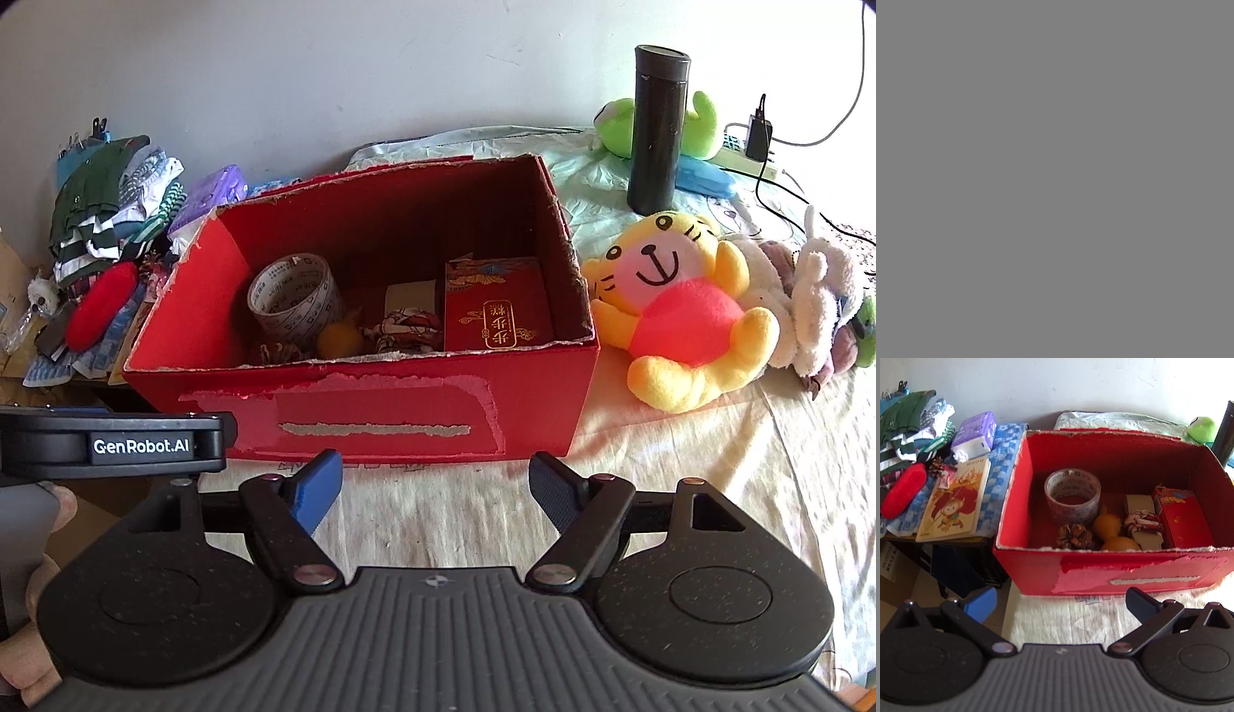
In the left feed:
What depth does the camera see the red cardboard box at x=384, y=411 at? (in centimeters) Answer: 22.4 cm
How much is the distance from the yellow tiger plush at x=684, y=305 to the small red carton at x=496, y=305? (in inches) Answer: 5.7 in
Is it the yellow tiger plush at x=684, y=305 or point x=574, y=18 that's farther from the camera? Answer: point x=574, y=18
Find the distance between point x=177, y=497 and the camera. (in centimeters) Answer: 7.5 cm
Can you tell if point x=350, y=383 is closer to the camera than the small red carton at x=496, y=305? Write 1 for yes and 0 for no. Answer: 1
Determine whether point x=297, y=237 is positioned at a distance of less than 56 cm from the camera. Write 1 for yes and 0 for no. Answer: 1
